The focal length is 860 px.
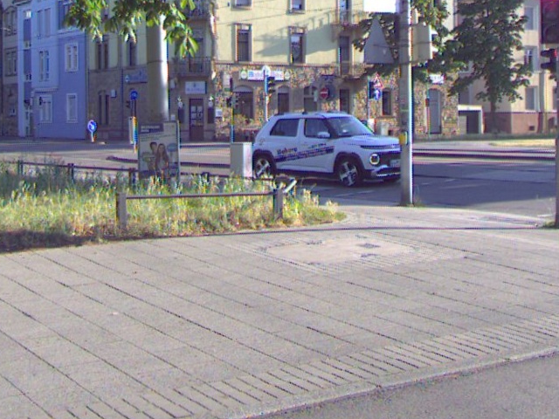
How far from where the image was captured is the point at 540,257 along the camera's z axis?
8.47 metres

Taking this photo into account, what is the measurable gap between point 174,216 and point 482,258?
3.27 meters

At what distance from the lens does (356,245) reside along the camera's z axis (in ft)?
28.3

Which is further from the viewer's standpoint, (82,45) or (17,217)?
(82,45)

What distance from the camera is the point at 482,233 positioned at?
382 inches

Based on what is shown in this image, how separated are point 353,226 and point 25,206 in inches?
146

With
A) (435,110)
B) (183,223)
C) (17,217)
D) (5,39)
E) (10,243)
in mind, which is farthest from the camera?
(5,39)

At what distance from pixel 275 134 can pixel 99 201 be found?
31.7 feet

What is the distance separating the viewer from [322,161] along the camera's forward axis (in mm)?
19353

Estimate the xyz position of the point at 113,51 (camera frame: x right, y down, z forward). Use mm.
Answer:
(-11949, -10850, 60401)

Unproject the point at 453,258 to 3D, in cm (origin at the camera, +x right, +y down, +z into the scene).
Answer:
(154, 41, 807)

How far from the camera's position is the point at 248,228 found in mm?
9213

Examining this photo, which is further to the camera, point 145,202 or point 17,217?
point 145,202

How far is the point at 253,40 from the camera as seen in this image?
56.8 m

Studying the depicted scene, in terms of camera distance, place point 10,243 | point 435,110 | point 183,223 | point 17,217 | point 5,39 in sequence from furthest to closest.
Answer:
point 5,39
point 435,110
point 183,223
point 17,217
point 10,243

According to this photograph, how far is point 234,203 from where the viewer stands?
33.7 ft

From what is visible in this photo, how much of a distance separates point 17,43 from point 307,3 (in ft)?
94.2

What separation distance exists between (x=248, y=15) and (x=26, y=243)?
164 ft

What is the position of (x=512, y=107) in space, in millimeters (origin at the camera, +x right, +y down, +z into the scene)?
(19154, -8256, 73587)

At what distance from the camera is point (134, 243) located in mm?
8183

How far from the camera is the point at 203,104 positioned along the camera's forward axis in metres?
55.2

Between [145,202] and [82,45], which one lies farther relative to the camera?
[82,45]

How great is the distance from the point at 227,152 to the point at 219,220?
4.47 meters
